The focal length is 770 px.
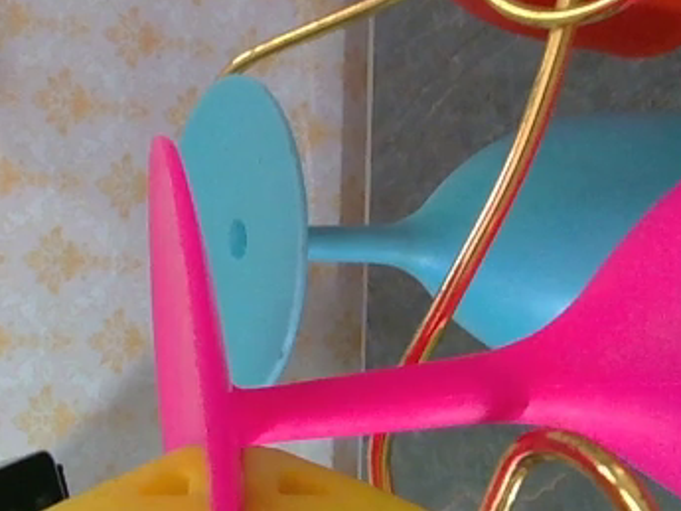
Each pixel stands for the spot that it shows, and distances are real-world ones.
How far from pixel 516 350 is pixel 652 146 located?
124 mm

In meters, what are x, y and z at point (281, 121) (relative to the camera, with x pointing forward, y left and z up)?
(0.151, 0.012, 0.026)

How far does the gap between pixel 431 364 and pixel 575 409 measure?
0.065ft

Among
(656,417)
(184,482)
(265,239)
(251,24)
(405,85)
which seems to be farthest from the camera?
(251,24)

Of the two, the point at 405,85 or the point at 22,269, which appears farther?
the point at 405,85

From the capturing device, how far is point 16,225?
2.127 feet

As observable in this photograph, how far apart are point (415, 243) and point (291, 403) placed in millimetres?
102

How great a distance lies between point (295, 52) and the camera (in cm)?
79.2

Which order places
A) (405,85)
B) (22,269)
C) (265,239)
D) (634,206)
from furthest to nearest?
1. (405,85)
2. (22,269)
3. (634,206)
4. (265,239)

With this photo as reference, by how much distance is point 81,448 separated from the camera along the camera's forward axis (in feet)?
2.242

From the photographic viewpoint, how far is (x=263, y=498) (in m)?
0.079

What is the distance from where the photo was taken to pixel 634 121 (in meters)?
0.224

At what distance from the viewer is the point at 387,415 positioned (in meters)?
0.104

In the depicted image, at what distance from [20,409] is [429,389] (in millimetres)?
631

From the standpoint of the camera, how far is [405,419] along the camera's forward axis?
0.105 m

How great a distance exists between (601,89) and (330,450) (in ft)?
1.524

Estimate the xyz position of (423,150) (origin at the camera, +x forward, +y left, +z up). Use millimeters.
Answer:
(676, -70, 91)

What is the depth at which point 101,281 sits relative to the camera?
689 millimetres

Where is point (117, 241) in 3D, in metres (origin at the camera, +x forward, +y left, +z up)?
(0.696, 0.206, 0.012)

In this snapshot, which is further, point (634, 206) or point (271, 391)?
point (634, 206)

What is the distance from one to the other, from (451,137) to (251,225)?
1.632 feet

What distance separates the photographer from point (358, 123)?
31.75 inches

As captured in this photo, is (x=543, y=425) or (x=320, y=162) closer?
(x=543, y=425)
